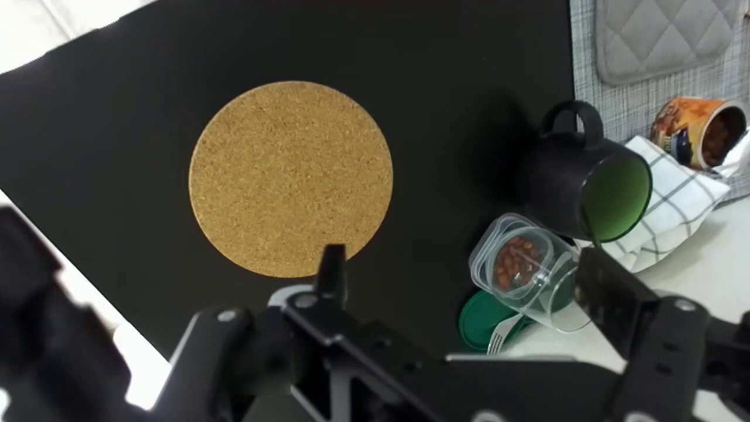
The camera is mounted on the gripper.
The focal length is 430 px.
Query: where is the cork disc relative to the camera? answer as x, y, z in mm, using x right, y down, z forward.
Result: (-77, -39, 388)
Query: pos of the round black mug relative to cam, x right, y down, z forward, in mm
Result: (181, -26, 377)
Query: The camera defines the axes x right, y down, z forward. What's the position of the green lid relative to it in mm?
Result: (131, 123, 526)
